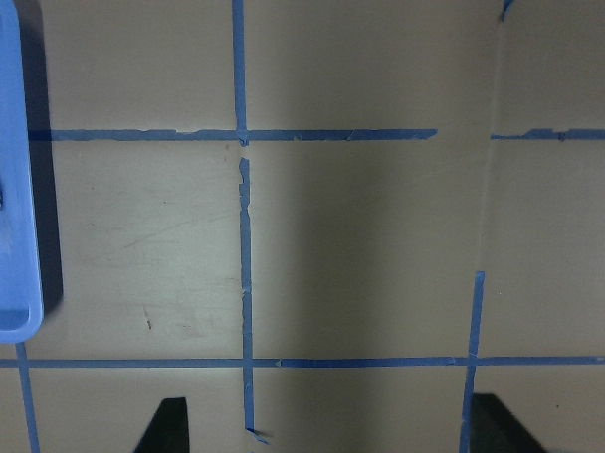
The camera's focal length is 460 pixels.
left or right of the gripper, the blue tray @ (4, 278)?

left

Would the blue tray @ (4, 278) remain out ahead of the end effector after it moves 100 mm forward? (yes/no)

yes

